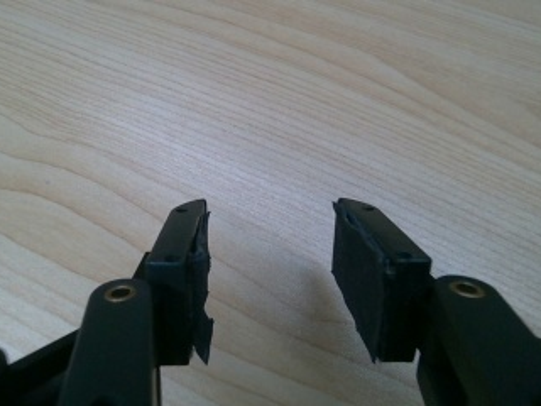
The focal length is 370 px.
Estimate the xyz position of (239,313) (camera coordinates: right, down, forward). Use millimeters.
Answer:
(-10, 36, 118)

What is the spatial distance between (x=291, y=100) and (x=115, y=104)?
0.075 metres

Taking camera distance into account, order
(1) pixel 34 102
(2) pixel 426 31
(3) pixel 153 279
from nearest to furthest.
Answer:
(3) pixel 153 279, (1) pixel 34 102, (2) pixel 426 31

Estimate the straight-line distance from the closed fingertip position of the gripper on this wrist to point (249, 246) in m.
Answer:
0.018

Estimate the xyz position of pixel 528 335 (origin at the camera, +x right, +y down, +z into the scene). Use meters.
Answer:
(0.040, 0.020, 0.059)

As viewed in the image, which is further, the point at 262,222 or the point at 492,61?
the point at 492,61

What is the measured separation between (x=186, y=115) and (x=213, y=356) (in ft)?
0.307

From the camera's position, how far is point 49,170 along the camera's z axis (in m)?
0.138

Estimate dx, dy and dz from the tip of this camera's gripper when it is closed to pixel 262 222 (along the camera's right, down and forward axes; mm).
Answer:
(-3, -2, 19)

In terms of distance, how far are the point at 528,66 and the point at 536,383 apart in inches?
6.23

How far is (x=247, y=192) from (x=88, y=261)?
0.062 meters

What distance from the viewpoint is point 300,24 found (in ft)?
0.568

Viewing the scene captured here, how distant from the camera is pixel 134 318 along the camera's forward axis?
5.9cm

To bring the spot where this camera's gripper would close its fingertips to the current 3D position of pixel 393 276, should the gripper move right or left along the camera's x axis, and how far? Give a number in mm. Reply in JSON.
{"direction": "right", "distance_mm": 23}

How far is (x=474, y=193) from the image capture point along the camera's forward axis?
5.48 inches

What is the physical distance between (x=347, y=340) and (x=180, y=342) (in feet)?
0.205

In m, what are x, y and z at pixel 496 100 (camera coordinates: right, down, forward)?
(0.091, -0.042, 0.157)

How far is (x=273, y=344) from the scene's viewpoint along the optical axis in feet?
0.377

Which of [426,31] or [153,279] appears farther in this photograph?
[426,31]

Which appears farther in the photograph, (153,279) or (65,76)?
(65,76)

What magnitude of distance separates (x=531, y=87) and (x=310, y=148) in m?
0.097

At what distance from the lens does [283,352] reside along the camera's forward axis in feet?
0.374

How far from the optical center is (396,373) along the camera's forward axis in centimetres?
11.3

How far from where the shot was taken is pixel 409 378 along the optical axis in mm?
113

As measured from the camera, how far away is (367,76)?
160mm

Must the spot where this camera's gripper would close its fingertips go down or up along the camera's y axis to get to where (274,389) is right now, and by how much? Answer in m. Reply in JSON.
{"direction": "down", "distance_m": 0.047}

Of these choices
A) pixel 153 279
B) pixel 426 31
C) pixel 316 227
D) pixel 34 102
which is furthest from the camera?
pixel 426 31
